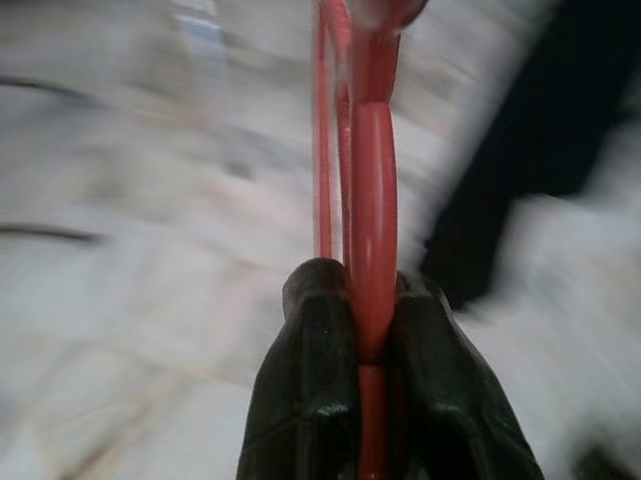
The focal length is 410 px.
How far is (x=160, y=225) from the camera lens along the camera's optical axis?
892 millimetres

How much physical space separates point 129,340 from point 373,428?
833mm

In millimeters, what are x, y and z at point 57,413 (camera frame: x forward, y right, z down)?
(743, -488, 317)

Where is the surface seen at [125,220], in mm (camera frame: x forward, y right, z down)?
(894, -437, -45)

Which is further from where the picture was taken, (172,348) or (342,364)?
(172,348)

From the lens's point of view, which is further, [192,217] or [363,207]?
[192,217]

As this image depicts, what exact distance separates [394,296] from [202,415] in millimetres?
786

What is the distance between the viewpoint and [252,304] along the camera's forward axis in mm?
822

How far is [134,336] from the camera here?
2.598 feet

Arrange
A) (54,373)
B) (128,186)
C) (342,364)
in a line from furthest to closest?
(128,186) > (54,373) > (342,364)

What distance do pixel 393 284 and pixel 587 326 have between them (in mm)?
946

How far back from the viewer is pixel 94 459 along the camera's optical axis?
720 millimetres

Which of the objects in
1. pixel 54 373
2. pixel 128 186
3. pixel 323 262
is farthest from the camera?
pixel 128 186

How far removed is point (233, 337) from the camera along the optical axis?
0.798m

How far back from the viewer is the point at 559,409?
0.774 m

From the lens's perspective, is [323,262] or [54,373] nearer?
[323,262]

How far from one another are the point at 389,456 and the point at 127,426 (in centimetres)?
82.2

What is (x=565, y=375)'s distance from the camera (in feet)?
2.608

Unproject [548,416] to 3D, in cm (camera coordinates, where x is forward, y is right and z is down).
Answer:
(76.9, 42.6, 33.4)

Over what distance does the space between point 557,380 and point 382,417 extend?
2.892 feet

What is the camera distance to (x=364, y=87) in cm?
7.2

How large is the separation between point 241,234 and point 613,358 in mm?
803

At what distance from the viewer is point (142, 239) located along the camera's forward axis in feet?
2.867
